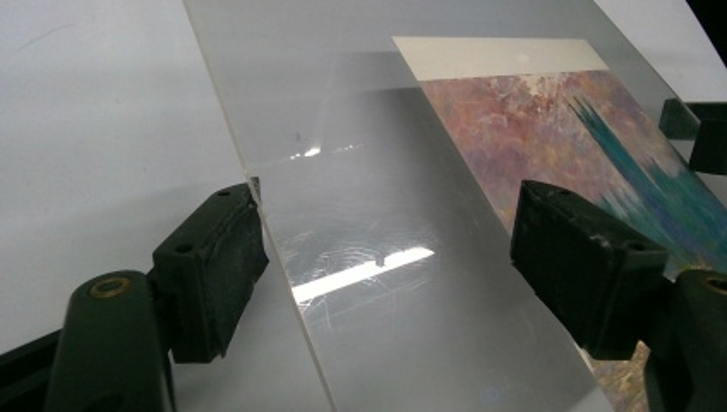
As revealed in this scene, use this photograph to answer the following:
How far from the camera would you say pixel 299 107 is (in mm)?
140

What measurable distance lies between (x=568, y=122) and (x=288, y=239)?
12.2cm

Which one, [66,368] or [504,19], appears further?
[504,19]

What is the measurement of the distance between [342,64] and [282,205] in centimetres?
6.9

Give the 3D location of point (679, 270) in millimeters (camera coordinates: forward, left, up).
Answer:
(129, -111, -22)

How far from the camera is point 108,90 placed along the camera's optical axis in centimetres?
11.2

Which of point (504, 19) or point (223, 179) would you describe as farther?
point (504, 19)

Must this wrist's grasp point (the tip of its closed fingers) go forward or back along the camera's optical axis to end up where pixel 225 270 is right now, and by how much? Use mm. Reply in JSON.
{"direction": "back", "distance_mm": 36}

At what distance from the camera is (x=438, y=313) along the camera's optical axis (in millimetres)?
137

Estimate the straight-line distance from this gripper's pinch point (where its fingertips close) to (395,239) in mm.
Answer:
30

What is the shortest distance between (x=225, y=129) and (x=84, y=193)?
0.044 m

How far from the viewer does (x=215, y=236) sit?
0.072 m

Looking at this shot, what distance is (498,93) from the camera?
0.474ft

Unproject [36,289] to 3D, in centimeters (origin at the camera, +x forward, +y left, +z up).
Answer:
(9.1, 8.0, -2.0)

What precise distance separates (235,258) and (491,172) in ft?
0.272

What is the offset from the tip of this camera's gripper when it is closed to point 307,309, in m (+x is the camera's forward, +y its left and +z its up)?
(0.006, 0.028, -0.031)

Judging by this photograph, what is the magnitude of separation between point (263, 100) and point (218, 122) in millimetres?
19

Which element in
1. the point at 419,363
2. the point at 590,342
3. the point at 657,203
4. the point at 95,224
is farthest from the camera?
the point at 657,203

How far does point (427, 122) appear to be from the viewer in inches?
6.54

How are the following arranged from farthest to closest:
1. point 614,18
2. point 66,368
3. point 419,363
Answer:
point 614,18, point 419,363, point 66,368

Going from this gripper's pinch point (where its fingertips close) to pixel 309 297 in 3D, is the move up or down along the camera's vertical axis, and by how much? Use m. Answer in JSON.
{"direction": "down", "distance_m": 0.027}

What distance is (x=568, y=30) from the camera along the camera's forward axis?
0.814ft

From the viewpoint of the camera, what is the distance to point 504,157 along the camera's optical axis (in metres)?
0.127

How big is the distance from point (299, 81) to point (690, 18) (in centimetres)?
44.2

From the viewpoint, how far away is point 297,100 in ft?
0.460

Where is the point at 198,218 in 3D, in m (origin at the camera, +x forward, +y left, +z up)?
(0.078, 0.035, -0.003)

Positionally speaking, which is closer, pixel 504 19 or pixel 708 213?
pixel 708 213
